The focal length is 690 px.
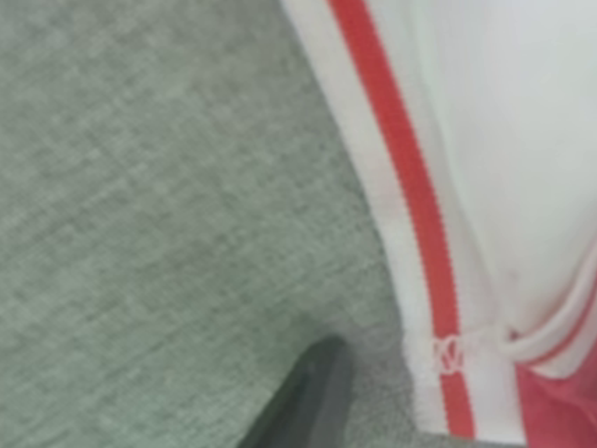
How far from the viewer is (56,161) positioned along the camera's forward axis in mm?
92

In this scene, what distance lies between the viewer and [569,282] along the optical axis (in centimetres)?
8.5

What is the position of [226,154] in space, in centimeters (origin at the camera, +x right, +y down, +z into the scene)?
(-0.8, -0.8, 8.8)

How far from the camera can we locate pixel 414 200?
84mm

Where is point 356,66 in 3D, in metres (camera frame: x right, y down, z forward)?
(0.007, -0.018, 0.081)

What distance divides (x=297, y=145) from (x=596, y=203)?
37 millimetres

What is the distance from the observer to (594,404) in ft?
0.292

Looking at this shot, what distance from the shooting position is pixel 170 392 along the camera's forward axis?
0.098 m

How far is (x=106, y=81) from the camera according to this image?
88 mm

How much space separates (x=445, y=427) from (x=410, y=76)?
0.158 ft

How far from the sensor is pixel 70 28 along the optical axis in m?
0.088

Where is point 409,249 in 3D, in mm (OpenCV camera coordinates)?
(14, 3, 86)

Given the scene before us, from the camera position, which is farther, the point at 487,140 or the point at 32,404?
the point at 32,404

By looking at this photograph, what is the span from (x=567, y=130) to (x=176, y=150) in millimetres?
46

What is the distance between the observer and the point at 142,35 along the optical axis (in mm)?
86

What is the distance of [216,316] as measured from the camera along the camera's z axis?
94 mm

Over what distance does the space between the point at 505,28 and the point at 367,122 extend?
1.9cm

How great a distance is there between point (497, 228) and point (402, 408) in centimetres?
2.9
